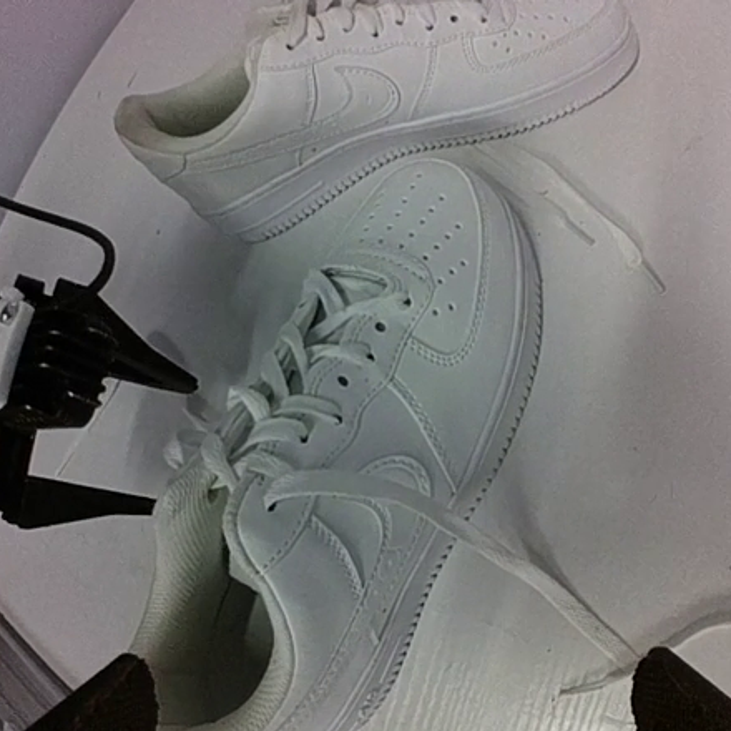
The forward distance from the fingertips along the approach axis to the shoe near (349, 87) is 8.9 in.
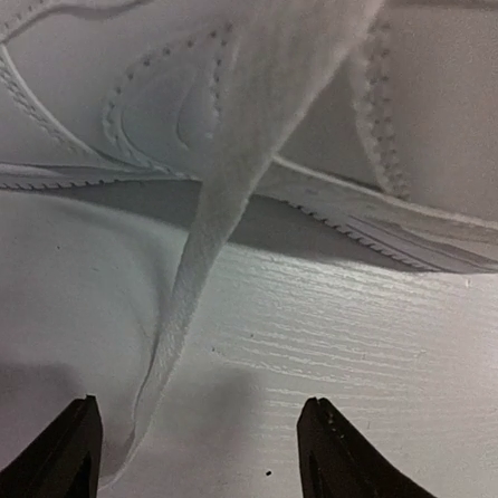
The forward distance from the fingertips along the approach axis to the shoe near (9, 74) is 0.3 in.
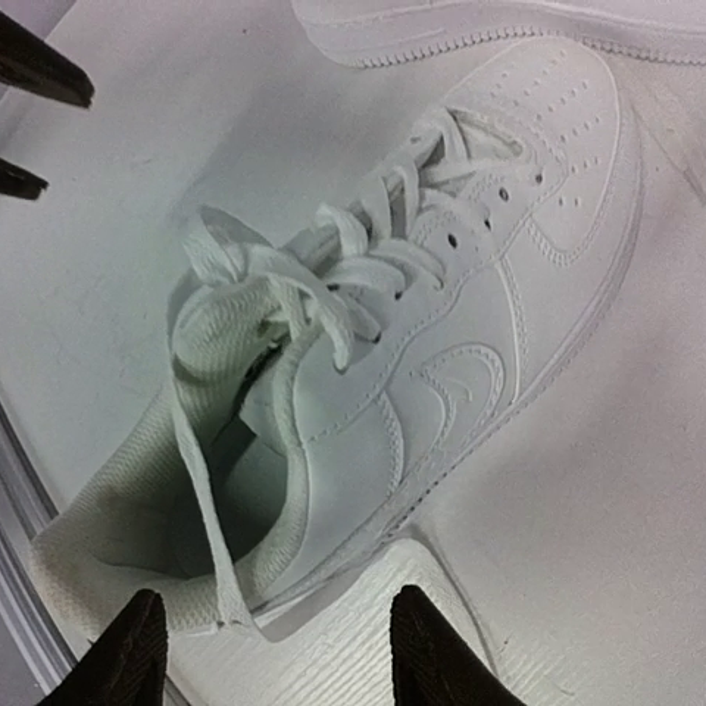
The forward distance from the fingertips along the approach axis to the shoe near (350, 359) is 1.6 in.
